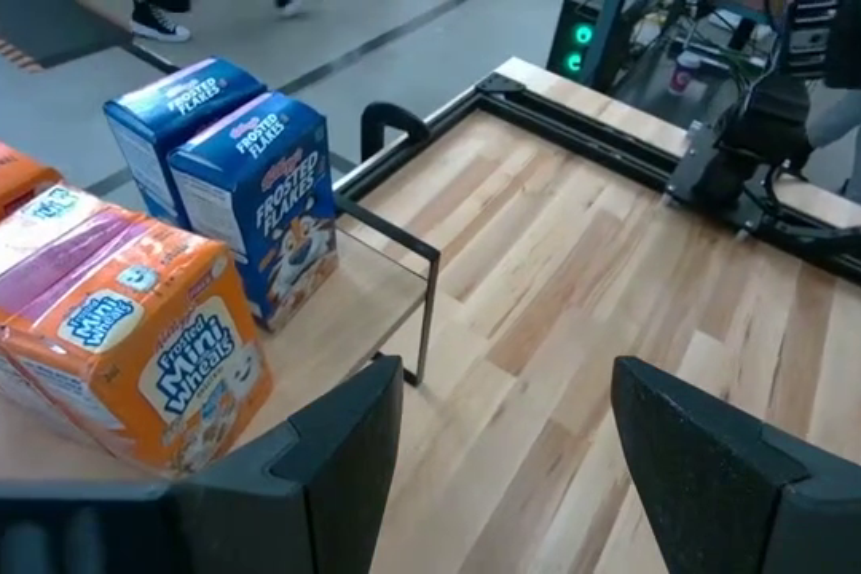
Input: In which lateral direction, left or right, does the orange cereal box at pixel <133, 342> sit relative to the gripper?
Output: left
Input: The blue box at pixel <165, 112>: how do the jaws need to move on all three axes to get there? Measure in millimeters. Just the number. Use signs: + is right and up and forward.
Output: [-163, 52, 175]
Input: What's the camera's distance to the orange cereal box at pixel <133, 342>? Measure in millimeters. Just the number.
Output: 184
